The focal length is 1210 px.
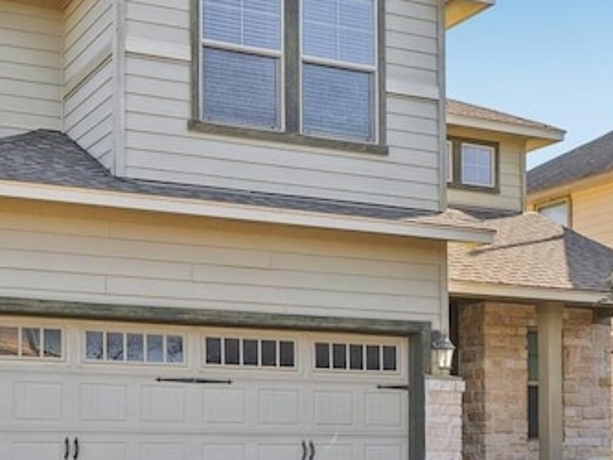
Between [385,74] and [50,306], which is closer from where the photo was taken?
[50,306]

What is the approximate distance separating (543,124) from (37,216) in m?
9.41

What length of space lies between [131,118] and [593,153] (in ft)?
46.3

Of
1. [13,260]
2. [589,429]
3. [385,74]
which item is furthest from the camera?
[589,429]

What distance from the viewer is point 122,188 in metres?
10.5

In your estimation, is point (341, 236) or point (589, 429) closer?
point (341, 236)

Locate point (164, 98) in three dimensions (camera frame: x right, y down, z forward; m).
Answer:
(-1.33, -1.23, 11.24)

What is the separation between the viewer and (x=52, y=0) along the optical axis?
494 inches

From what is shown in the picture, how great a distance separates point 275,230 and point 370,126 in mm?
1664

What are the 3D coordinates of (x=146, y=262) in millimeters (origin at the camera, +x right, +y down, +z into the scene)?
(-1457, 293, 10904)

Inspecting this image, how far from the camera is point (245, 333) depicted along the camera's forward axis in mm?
11500

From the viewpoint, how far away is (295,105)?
1198 cm

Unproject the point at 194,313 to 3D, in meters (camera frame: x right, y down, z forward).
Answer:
(-1.04, 0.77, 11.10)

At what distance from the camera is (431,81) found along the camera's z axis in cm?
1276

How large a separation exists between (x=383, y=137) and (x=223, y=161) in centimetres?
182

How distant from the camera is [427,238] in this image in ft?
38.9

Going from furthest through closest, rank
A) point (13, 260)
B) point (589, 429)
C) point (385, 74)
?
point (589, 429) > point (385, 74) > point (13, 260)

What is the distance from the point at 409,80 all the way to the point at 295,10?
58.1 inches

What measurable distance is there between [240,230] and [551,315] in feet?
16.7

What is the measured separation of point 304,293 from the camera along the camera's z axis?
38.3ft

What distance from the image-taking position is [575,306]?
15.4m

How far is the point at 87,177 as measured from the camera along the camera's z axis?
35.1 ft
